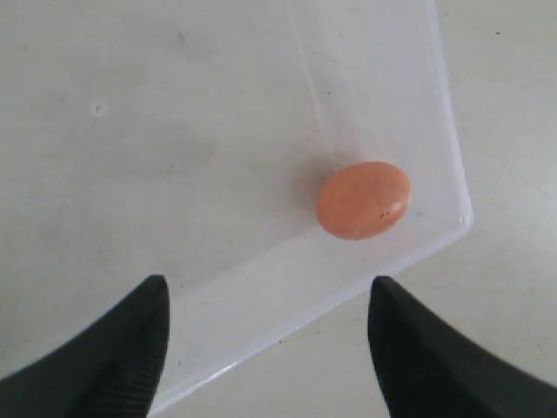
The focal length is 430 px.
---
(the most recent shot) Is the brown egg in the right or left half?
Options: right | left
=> right
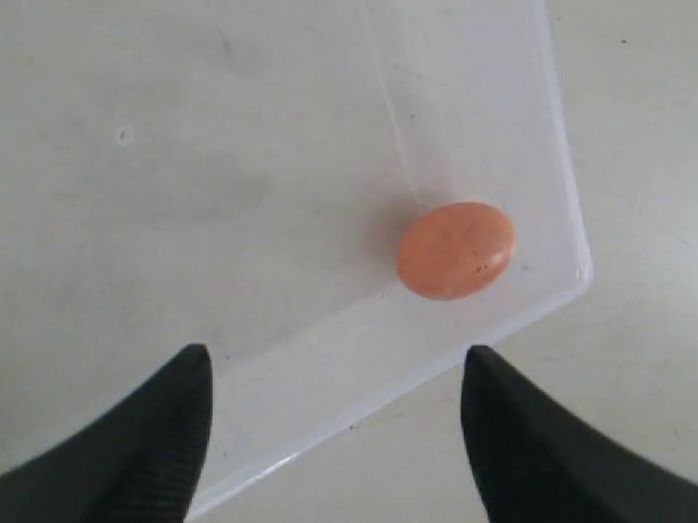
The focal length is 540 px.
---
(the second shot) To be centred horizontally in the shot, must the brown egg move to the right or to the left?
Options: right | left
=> left
